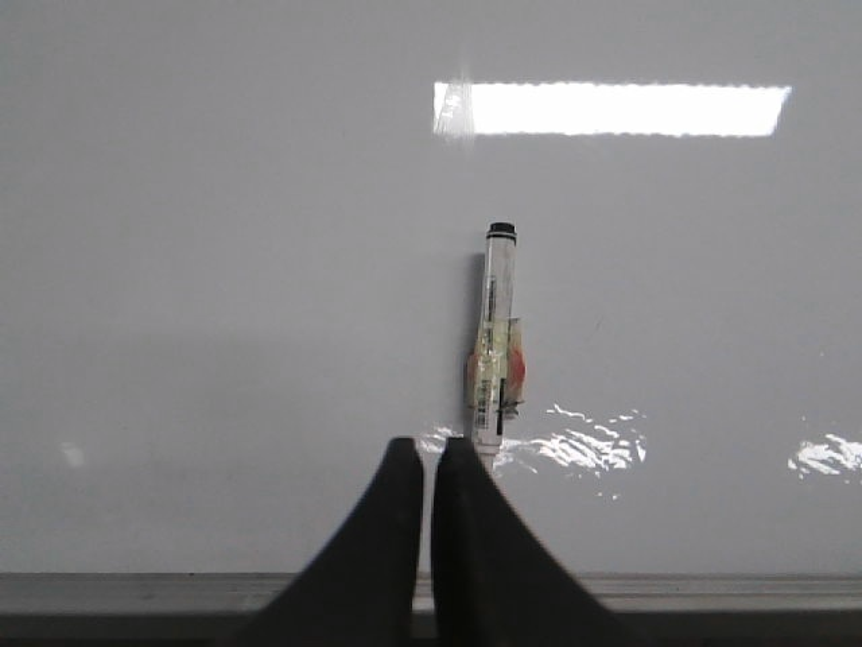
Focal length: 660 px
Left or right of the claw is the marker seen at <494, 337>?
right
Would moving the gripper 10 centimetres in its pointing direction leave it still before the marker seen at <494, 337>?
yes
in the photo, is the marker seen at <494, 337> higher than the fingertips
yes
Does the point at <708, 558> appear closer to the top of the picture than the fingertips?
no
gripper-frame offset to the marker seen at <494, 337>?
right: 3.4 centimetres, down: 6.1 centimetres and forward: 20.0 centimetres
